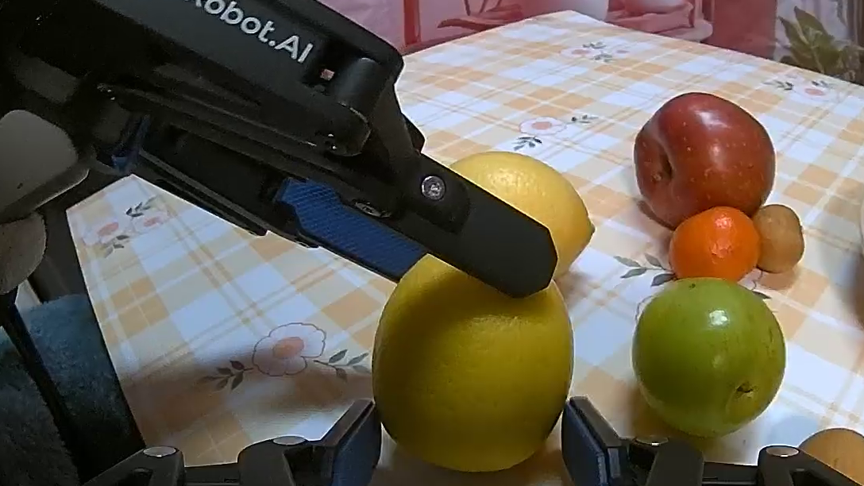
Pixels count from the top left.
In comparison with the red apple, is the lemon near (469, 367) positioned left or right in the photo? Left.
The gripper's maximum opening is 9.6 cm. Is the lemon narrow enough to go between the fingers? Yes.
Given the lemon, is the yellow fruit near (518, 181) down or up from it in the picture? Up.
Which way, left or right, should the small brown fruit near (778, 227) be dragged across the image to reach the yellow fruit near (518, 181)? Left.
Would a robot that picked up the small brown fruit near (778, 227) and carried it to the lemon need to move it farther from the camera or closer to the camera? Closer.
As seen in the frame, should the small brown fruit near (778, 227) be carried up or down to reach the red apple? Up.
The lemon is the target. Does the yellow fruit near (518, 181) need to go farther from the camera or closer to it to reach it? Answer with one word. Closer.
